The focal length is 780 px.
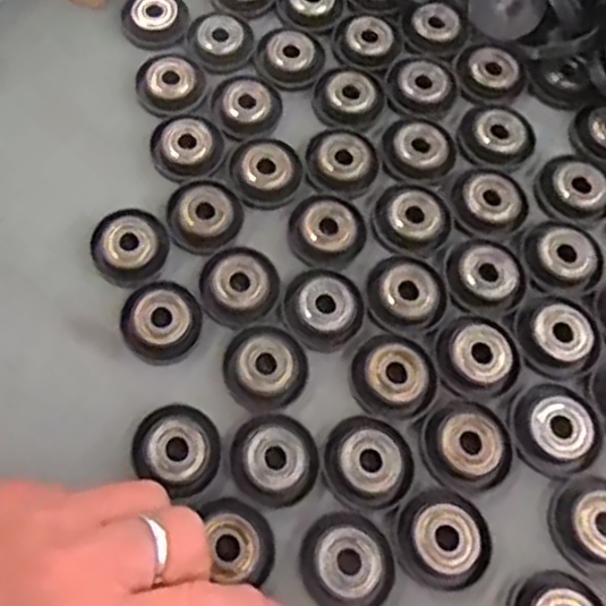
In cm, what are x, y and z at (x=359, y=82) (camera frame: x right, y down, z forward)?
(2.5, -10.1, 35.5)

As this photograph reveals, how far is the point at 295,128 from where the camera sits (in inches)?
13.67

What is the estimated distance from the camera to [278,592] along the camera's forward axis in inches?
11.41

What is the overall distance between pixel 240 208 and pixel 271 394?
0.251ft

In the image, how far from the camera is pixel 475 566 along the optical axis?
0.298 metres

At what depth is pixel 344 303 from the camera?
0.320m

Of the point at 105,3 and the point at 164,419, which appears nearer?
the point at 164,419

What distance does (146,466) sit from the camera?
0.287m

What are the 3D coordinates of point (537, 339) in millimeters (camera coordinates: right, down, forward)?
(88, 11, 331)

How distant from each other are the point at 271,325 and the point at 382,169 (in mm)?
88

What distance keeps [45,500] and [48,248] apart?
0.353ft

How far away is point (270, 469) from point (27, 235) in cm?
13.4

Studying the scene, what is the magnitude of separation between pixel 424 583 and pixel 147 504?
101 millimetres

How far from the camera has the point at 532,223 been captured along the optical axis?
34.7cm

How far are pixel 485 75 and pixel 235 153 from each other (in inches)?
4.88

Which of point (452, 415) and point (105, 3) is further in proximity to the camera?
point (105, 3)

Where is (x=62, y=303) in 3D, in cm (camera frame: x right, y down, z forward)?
(-9.7, 0.0, 30.8)

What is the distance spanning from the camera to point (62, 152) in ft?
1.075

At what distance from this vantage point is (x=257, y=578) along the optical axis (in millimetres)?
285

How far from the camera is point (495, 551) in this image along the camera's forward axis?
0.307m
